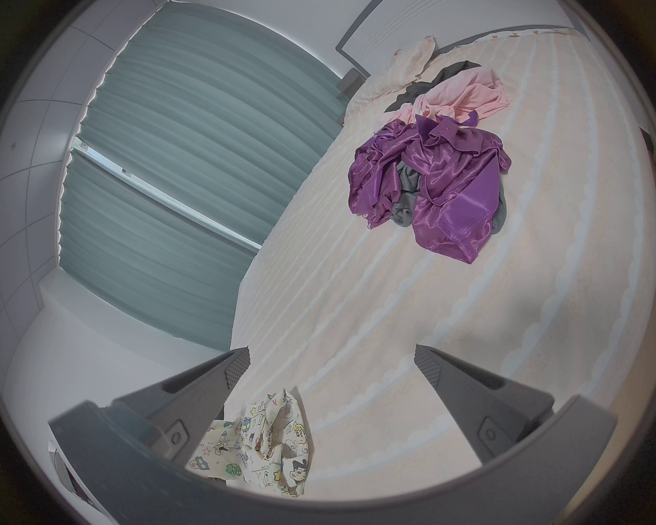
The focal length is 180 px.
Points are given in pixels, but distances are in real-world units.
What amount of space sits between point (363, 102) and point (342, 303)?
117.3 centimetres

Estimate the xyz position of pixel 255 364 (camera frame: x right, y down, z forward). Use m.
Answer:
(-0.230, 0.322, 0.491)

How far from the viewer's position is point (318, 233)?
54.6 centimetres

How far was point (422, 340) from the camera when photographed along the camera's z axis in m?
0.18

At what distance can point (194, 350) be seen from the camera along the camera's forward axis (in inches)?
68.07

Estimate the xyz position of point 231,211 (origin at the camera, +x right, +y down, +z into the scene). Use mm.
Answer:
(-868, -471, 1436)

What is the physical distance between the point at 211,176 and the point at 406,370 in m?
1.75

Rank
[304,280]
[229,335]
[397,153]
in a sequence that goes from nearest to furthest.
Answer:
[397,153] → [304,280] → [229,335]

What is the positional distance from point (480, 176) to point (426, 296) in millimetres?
155

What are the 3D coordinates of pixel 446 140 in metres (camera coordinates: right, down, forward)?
(0.151, -0.156, 0.171)

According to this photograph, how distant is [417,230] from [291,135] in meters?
1.60

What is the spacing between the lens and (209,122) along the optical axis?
1033 millimetres

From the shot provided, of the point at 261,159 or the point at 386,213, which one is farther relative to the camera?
the point at 261,159

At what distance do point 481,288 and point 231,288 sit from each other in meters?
2.05

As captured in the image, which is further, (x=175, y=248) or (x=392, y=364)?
(x=175, y=248)

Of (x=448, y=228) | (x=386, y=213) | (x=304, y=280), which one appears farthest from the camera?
(x=304, y=280)

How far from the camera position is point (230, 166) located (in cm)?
127.2

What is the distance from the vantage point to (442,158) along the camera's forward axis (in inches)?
6.75

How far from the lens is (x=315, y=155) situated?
146.2cm

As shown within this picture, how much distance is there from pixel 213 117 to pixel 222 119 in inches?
3.41

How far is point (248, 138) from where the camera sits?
1213 millimetres

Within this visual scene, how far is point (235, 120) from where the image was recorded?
3.618 ft

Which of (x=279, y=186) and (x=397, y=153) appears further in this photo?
(x=279, y=186)
